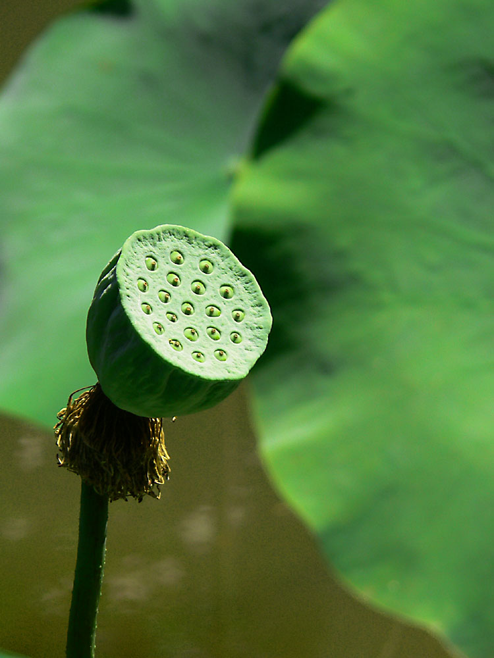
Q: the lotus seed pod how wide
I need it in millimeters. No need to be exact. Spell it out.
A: Eighty-seven millimetres
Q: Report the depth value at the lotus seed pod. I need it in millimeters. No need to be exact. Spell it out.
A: Five hundred sixty-two millimetres
